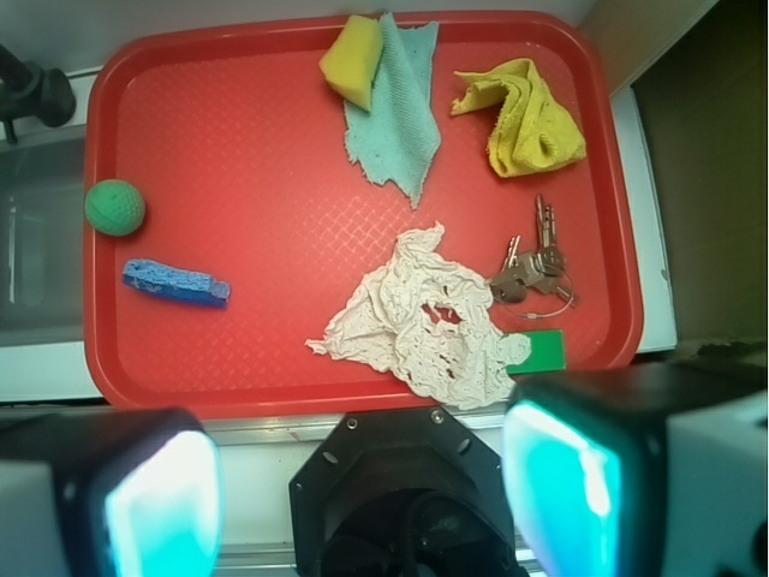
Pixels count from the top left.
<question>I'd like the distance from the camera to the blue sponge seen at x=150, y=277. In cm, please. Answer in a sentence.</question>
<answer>From where the picture was taken, the blue sponge seen at x=150, y=277 is about 26.4 centimeters away.</answer>
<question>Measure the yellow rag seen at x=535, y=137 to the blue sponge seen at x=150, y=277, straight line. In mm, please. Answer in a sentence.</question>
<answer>Measured point to point, the yellow rag seen at x=535, y=137 and the blue sponge seen at x=150, y=277 are 281 millimeters apart.</answer>
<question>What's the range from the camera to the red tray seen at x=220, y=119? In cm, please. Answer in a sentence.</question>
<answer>The red tray seen at x=220, y=119 lies at roughly 29.9 centimeters from the camera.</answer>
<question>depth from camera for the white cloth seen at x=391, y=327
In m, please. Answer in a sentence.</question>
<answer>The white cloth seen at x=391, y=327 is at a depth of 0.278 meters.</answer>
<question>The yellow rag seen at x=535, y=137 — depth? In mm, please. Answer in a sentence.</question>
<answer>From the lens, the yellow rag seen at x=535, y=137 is about 269 millimeters away.</answer>
